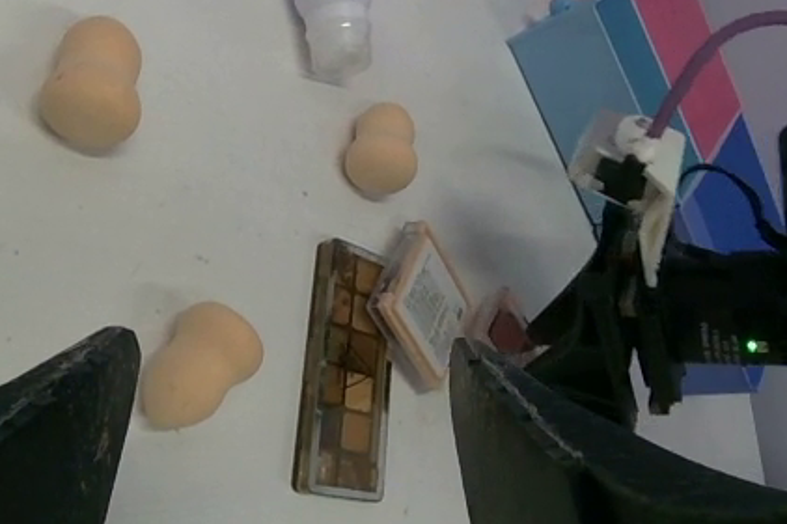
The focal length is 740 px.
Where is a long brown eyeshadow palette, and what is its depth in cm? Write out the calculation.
Pixel: (347, 370)
Edges: (336, 495), (362, 250)
Size in pixels = sqrt((362 - 336)**2 + (495 - 250)**2) = 246 px
True size ~ 12.7 cm
Distance from the camera = focal length * true size / size in pixels = 740 * 12.7 / 246 = 38.2 cm
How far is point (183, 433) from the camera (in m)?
0.313
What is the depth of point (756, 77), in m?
0.811
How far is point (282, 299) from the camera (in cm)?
36.3
